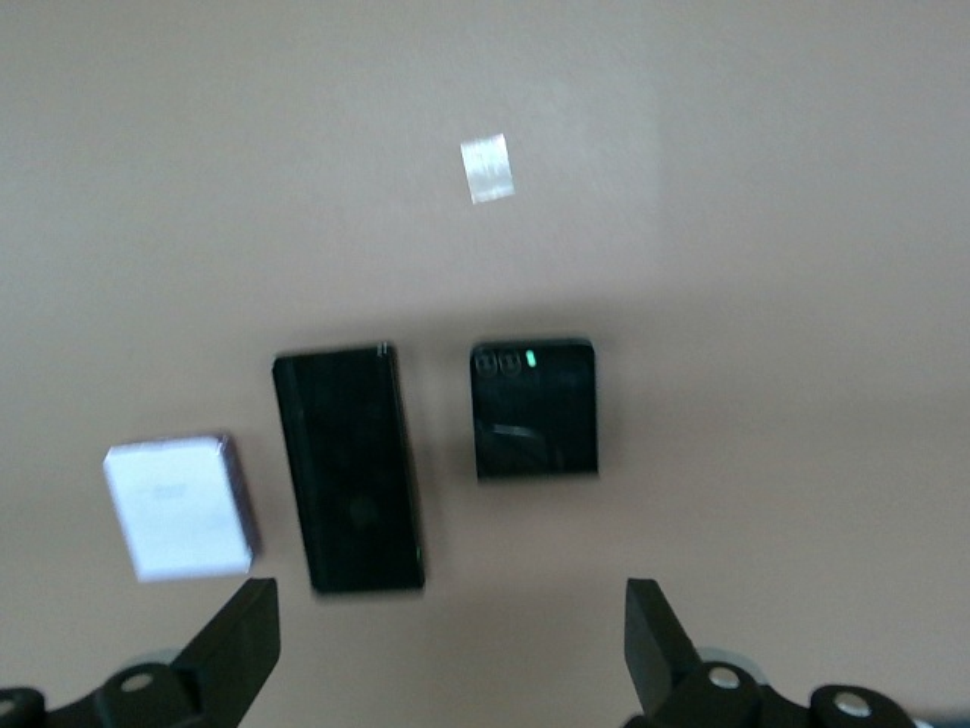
**If the gripper were directly over the small squarish black phone @ (534, 387) but should be over the long slim black slab phone @ (341, 410), which way should it shift to correct the error, left or right?**
left

**Turning the photo 90 degrees so its left edge becomes the bottom, would the long slim black slab phone @ (341, 410) be above or below the gripper?**
below

